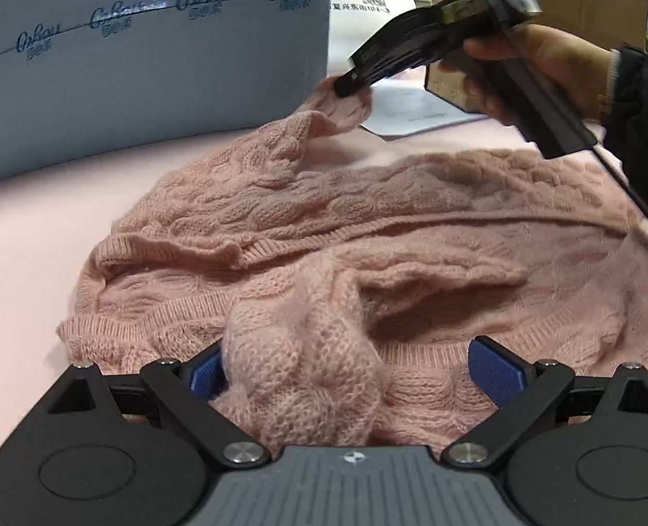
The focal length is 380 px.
What's the camera depth reading for the spot at pixel (292, 239)?
A) 22.4 centimetres
B) 45.9 centimetres
C) 5.3 centimetres
D) 10.9 centimetres
-> A)
which is nearer, the blue box at pixel (139, 60) or the spot at pixel (128, 266)
A) the spot at pixel (128, 266)
B) the blue box at pixel (139, 60)
-> A)
is the spot at pixel (128, 275) closer than 40 centimetres to the camera
A) No
B) Yes
-> B)
what is distance of the spot at pixel (171, 253) to the camera
A) 20.3 centimetres
B) 36.7 centimetres
-> A)
Which is the far one, the spot at pixel (614, 326) or the spot at pixel (160, 127)?
A) the spot at pixel (614, 326)
B) the spot at pixel (160, 127)
-> B)
Camera distance of the spot at pixel (144, 34)?
A) 29.7 centimetres
B) 45.4 centimetres
C) 12.7 centimetres
D) 19.4 centimetres
-> A)
Can you estimate how far the blue box at pixel (139, 60) is from the spot at pixel (292, 239)?
A) 169.8 centimetres
B) 26.5 centimetres
C) 91.4 centimetres
D) 49.2 centimetres
-> B)
Work out how far the spot at pixel (614, 326) is from the spot at pixel (160, 127).
A) 42.5 centimetres
B) 69.7 centimetres
-> A)
